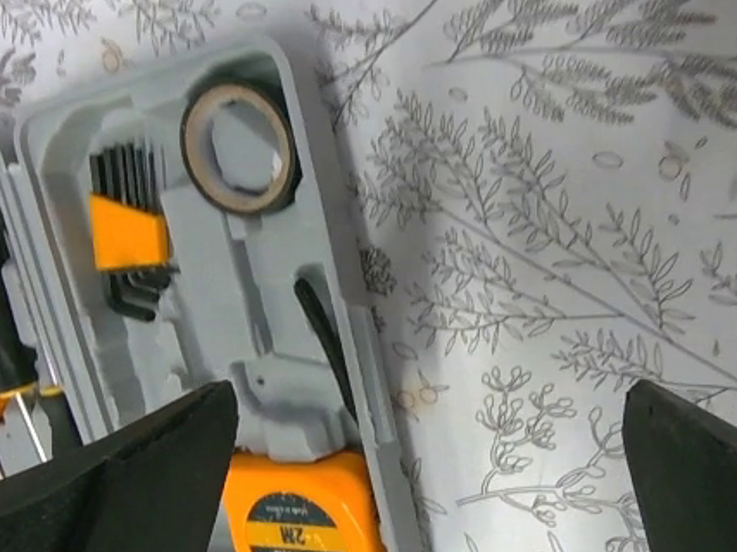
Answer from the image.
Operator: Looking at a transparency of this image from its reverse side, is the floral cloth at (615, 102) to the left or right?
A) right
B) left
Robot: B
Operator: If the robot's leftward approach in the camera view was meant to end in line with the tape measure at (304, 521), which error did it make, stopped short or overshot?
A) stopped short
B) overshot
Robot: A
